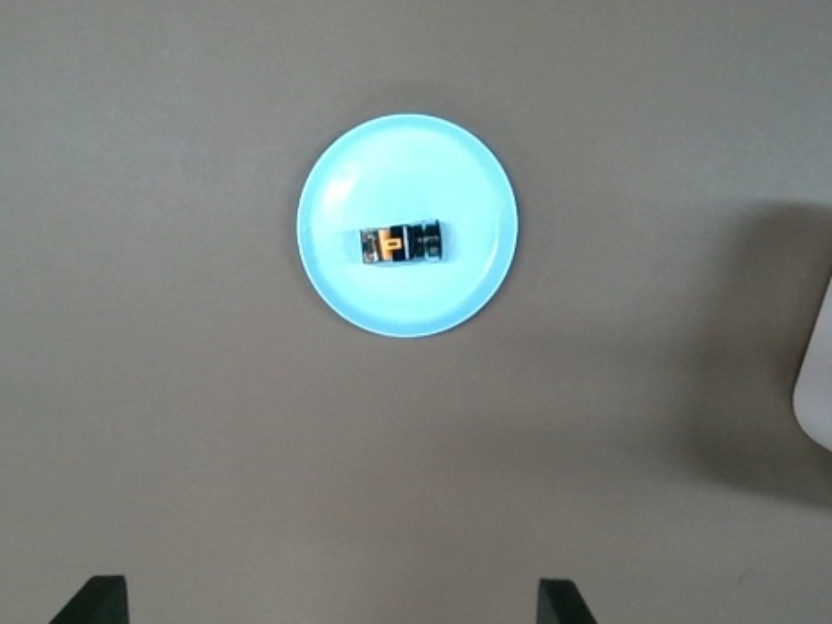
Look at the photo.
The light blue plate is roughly 186 mm across.
